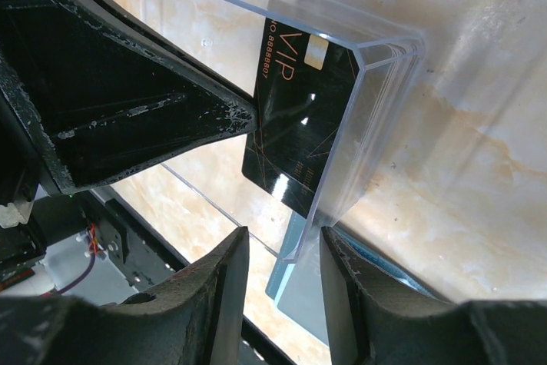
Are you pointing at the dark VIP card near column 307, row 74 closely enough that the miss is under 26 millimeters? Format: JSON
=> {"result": false}
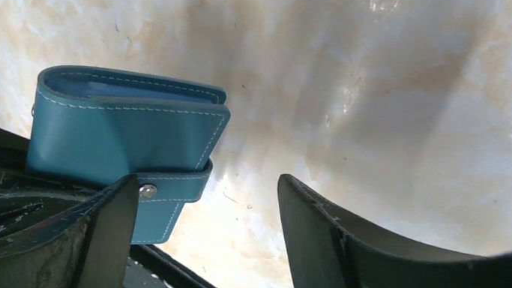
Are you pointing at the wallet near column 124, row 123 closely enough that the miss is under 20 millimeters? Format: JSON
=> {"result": false}
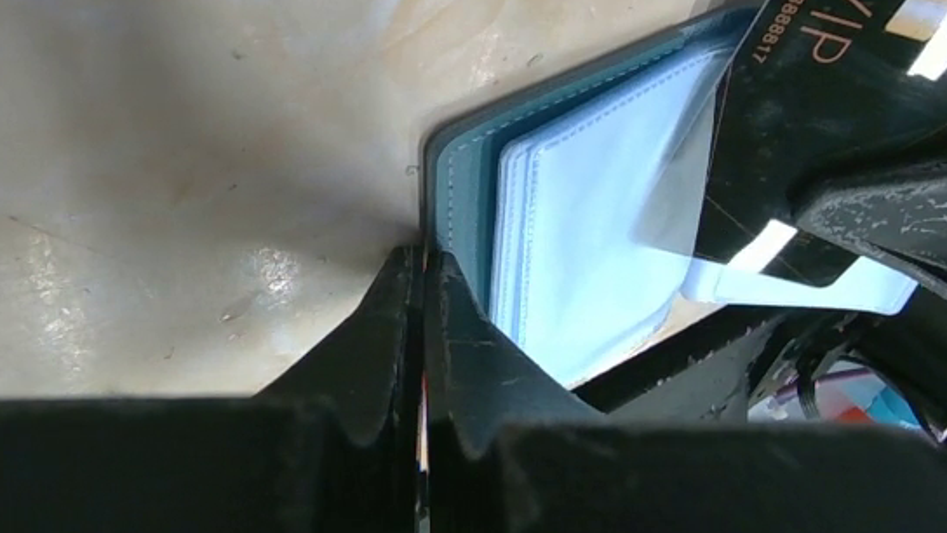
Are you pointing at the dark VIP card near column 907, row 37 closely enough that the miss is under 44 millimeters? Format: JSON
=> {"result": false}
